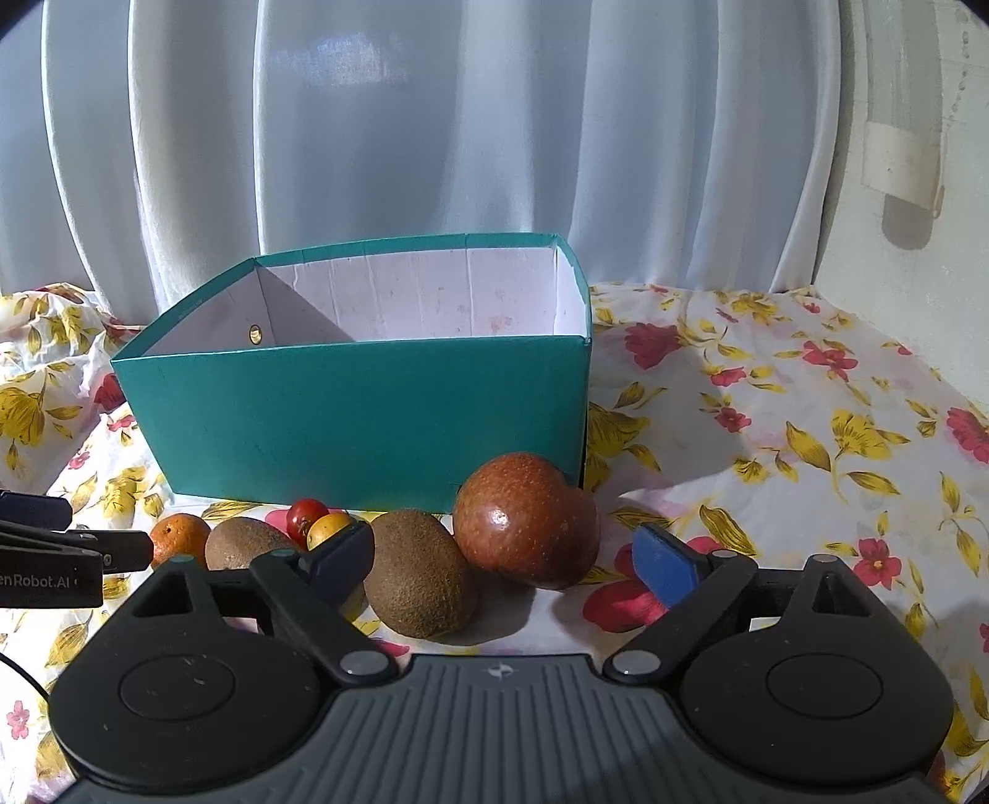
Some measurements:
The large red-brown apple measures 6.6 cm across.
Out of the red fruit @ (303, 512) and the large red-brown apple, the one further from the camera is the red fruit.
